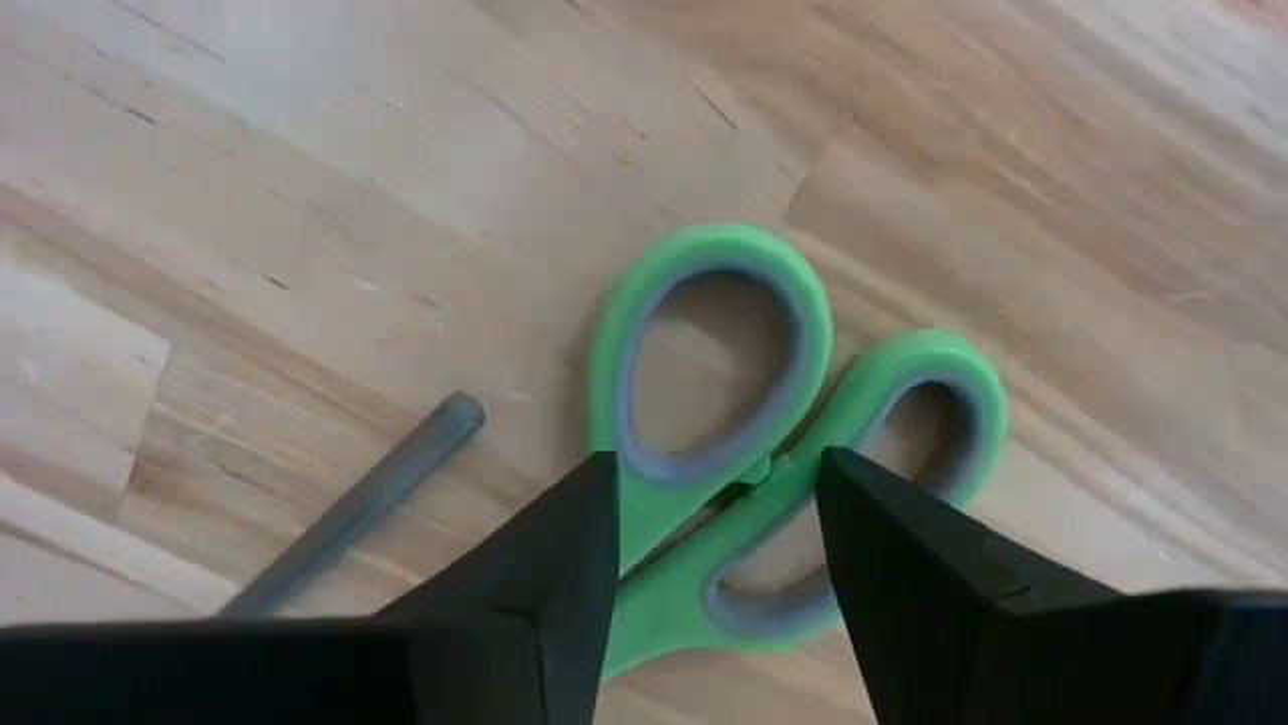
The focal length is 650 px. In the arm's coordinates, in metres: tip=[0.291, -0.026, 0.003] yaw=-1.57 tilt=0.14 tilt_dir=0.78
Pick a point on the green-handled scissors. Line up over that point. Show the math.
Green-handled scissors: at (677, 611)
Where the gripper would land: (717, 455)
Gap right in the image ≈ -0.006 m
Gap up in the image ≈ -0.031 m
Image right, in the arm's axes = (cos(yaw), sin(yaw)) = (cos(-1.57), sin(-1.57)) = (0.001, -1.000)
Image up, in the arm's axes = (-sin(yaw), cos(yaw)) = (1.000, 0.001)
Move = gap right × image right + gap up × image up = -0.006 × (0.001, -1.000) + (-0.031) × (1.000, 0.001) = (-0.031, 0.006) m
Target = tip + move = (0.291, -0.026) + (-0.031, 0.006) = (0.260, -0.020) m
Distance to move = √((-0.031)² + 0.006²) = 0.032 m
Lined up to begin with (within 0.02 m)? 0.032 ≥ 0.02, so no
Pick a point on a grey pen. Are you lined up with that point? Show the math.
Grey pen: at (423, 452)
Where the gripper would land: (717, 455)
Gap right in the image ≈ -0.055 m
Gap up in the image ≈ -0.002 m
Image right, in the arm's axes = (cos(yaw), sin(yaw)) = (cos(-1.57), sin(-1.57)) = (0.001, -1.000)
Image up, in the arm's axes = (-sin(yaw), cos(yaw)) = (1.000, 0.001)
Move = gap right × image right + gap up × image up = -0.055 × (0.001, -1.000) + (-0.002) × (1.000, 0.001) = (-0.002, 0.055) m
Target = tip + move = (0.291, -0.026) + (-0.002, 0.055) = (0.289, 0.029) m
Distance to move = √((-0.002)² + 0.055²) = 0.055 m
Lined up (within 0.02 m)? 0.055 ≥ 0.02, so no
